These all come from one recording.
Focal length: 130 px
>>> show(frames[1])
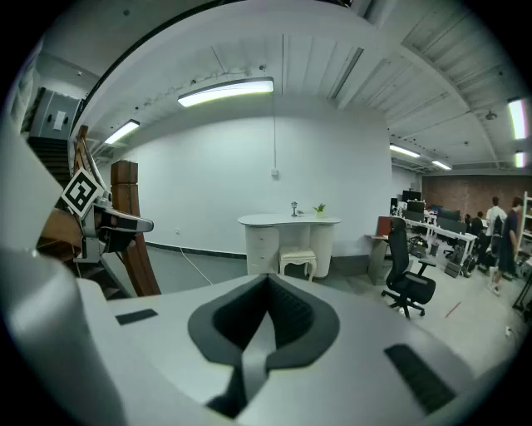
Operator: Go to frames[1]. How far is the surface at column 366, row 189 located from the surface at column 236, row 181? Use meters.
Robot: 2.04
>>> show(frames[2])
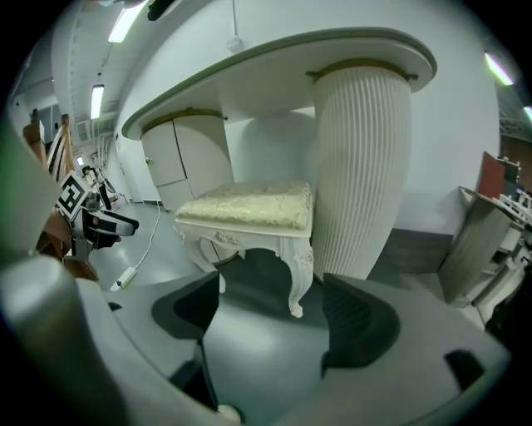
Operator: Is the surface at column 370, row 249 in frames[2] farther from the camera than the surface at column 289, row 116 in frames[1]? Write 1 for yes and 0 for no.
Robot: 0
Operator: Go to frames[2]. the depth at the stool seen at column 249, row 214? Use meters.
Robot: 0.23
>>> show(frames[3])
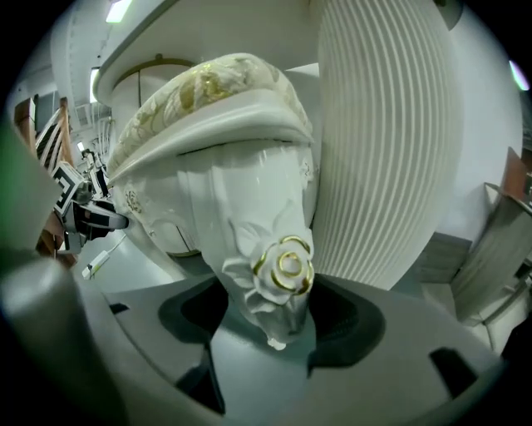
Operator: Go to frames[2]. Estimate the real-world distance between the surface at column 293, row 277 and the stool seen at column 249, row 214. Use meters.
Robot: 0.16
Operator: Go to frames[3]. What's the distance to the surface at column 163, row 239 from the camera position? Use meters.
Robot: 0.44
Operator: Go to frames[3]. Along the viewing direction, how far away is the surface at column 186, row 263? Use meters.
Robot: 0.47
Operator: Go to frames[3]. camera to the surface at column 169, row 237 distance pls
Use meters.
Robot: 0.43
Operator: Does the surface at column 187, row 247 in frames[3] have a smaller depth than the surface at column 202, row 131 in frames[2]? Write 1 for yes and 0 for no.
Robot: 0
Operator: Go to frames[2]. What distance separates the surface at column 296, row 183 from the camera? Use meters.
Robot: 0.36
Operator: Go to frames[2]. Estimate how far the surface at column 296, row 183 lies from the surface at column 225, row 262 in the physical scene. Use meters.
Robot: 0.59
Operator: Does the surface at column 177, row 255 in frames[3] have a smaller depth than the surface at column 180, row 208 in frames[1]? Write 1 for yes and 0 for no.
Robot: 1
